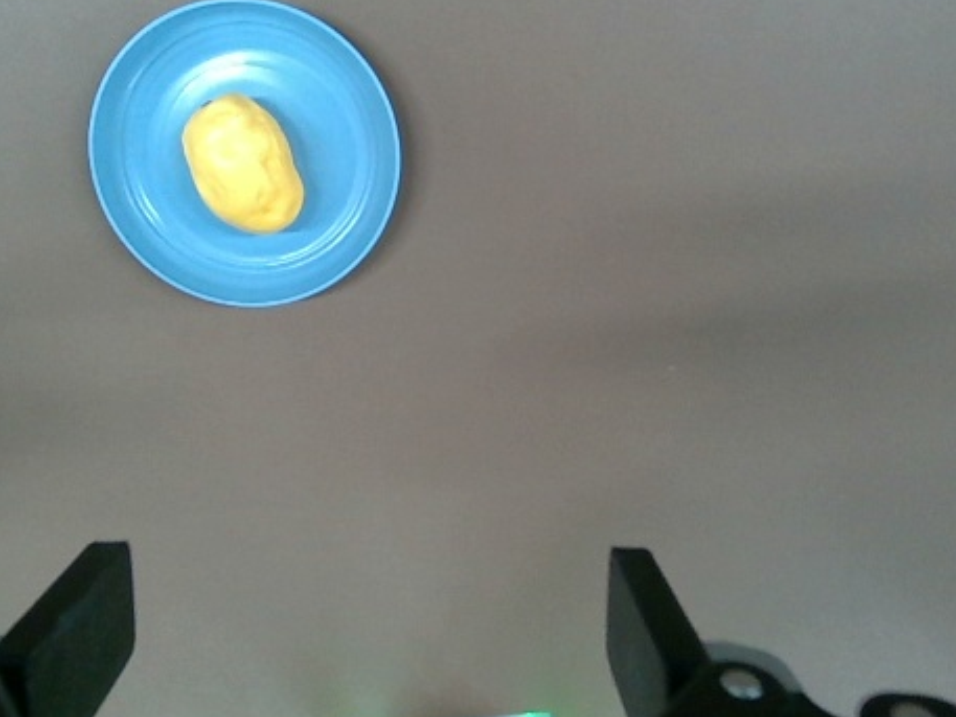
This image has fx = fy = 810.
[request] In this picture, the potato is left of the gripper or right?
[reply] Left.
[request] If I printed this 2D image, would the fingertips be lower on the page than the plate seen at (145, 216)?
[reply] Yes.
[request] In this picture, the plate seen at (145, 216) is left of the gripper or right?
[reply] Left.
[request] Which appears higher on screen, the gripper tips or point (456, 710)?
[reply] The gripper tips.
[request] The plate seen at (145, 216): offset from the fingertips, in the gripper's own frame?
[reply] 17.7 cm left, 5.2 cm up and 38.6 cm forward.
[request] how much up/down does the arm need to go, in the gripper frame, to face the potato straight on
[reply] 8.5 cm up.
